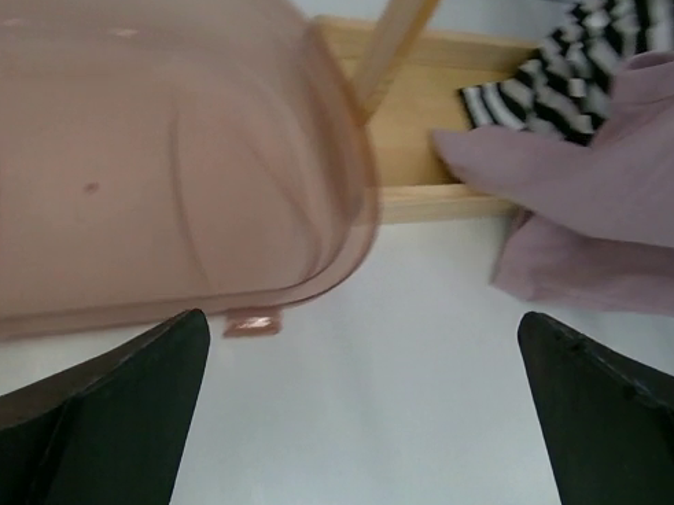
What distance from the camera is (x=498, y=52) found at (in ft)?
2.289

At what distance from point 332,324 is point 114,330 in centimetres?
18.0

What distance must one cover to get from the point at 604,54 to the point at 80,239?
56.8 centimetres

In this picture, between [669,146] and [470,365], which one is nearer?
[669,146]

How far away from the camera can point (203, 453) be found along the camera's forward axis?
1.342 ft

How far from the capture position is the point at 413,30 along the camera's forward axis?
1.471ft

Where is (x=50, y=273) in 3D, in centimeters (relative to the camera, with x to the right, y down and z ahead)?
(-22.1, 1.6, 42.7)

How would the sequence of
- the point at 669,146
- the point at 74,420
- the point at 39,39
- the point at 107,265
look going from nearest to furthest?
the point at 74,420
the point at 669,146
the point at 107,265
the point at 39,39

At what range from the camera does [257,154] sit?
0.512m

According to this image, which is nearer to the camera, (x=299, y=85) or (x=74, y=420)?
(x=74, y=420)

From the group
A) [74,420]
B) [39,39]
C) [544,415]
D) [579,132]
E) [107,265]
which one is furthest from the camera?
[579,132]

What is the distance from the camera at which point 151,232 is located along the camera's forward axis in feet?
1.528

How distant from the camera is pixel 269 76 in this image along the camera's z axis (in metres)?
0.515

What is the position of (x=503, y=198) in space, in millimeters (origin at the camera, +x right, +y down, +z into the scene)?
(183, -60, 577)

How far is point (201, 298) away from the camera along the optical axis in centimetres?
35.9

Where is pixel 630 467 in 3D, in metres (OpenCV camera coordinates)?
(0.048, 0.035, 0.084)

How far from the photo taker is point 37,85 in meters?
0.477

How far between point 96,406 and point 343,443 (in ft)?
1.256

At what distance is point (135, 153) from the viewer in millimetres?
492

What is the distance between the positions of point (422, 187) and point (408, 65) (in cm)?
22.0

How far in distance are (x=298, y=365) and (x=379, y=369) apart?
7.5 centimetres

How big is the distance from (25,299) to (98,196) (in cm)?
10.3

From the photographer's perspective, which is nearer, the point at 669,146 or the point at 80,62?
the point at 669,146
